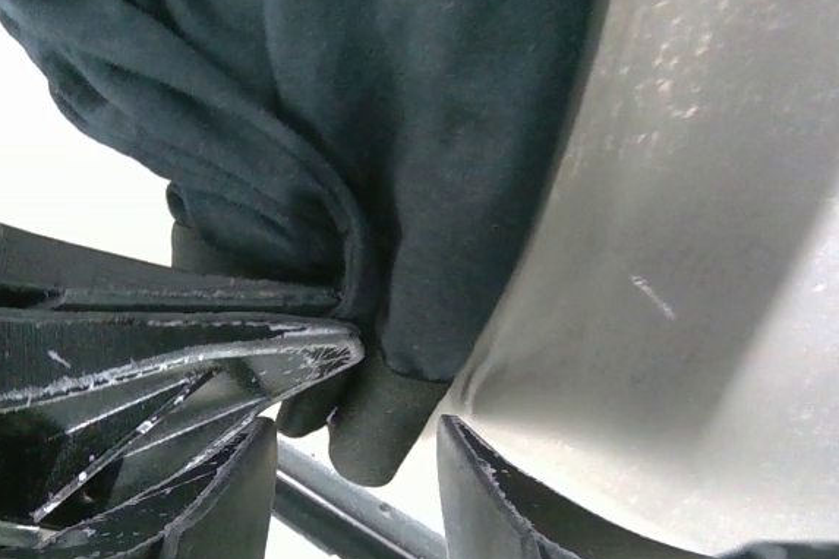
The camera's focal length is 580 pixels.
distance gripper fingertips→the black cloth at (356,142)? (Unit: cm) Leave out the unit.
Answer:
6.9
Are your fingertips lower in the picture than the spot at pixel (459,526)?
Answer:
no
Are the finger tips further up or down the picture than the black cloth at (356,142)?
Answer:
down
